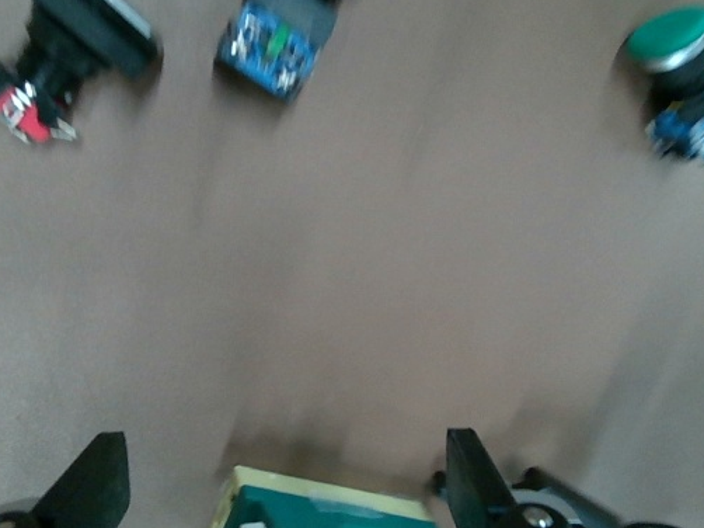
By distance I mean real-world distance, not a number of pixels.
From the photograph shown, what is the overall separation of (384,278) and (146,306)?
117 millimetres

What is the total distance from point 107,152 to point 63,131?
0.071 ft

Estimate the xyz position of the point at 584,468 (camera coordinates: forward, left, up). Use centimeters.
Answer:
(37.3, -15.4, -13.6)

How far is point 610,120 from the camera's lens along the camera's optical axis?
11.90 inches

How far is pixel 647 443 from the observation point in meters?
0.39

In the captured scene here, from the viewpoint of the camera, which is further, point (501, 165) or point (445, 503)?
point (445, 503)

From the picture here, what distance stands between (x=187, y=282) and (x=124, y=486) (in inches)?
4.43

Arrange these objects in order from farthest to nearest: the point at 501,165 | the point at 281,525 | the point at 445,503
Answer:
the point at 445,503
the point at 501,165
the point at 281,525

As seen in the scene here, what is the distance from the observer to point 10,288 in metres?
0.22

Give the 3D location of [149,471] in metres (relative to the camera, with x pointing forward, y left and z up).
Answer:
(0.264, 0.100, -0.101)

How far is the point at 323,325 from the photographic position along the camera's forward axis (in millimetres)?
275

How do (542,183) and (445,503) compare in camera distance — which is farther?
(445,503)

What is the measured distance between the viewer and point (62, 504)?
0.370ft

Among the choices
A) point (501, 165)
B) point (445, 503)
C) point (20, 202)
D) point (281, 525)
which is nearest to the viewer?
point (20, 202)

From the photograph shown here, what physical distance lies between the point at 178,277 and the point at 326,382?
3.75 inches

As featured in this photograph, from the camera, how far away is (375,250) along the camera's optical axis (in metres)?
0.27

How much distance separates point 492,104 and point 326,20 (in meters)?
0.11

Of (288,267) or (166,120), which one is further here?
(288,267)

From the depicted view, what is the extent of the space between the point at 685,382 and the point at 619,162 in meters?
0.17

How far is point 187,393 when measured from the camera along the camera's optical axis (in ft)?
0.85

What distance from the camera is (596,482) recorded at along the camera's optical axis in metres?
0.38

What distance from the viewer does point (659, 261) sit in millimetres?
345

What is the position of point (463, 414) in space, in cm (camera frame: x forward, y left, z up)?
(32.4, -6.5, -8.8)
